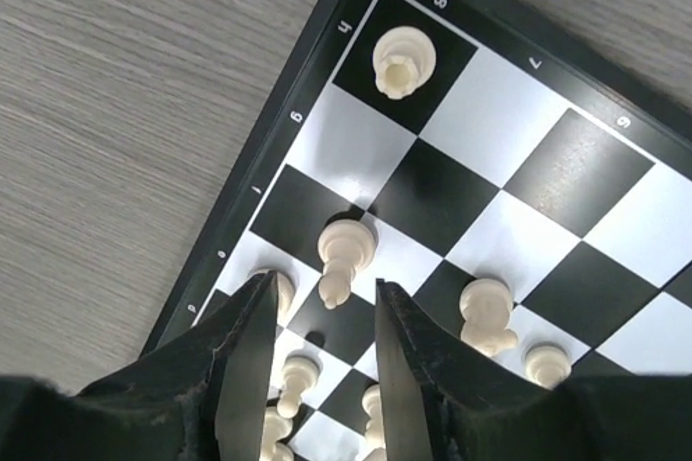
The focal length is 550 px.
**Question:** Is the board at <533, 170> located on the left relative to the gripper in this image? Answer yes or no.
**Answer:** no

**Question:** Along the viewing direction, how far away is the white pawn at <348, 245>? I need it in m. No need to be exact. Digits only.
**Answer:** 0.18

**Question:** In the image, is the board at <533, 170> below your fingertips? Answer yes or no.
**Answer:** no

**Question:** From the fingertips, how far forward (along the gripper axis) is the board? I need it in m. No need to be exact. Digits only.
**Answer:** 0.04

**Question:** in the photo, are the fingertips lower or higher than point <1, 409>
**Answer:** higher

